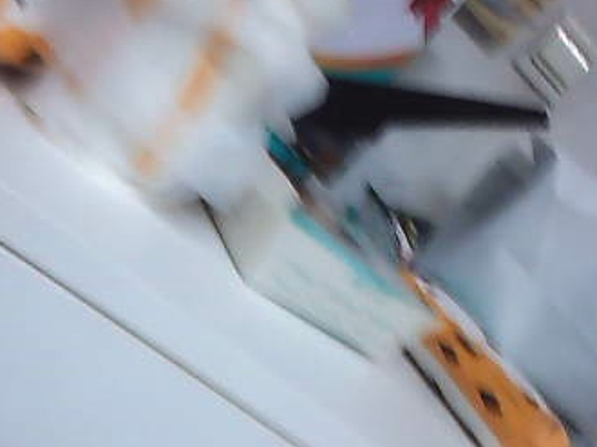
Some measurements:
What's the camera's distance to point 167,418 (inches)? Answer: I'd estimate 12.5 in.
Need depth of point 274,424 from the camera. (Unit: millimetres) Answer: That's 322 mm.
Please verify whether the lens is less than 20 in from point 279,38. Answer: yes
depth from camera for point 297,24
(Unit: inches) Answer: 12.7 in or so.
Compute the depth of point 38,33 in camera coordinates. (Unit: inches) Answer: It's roughly 12.9 in from the lens.
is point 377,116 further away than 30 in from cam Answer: no
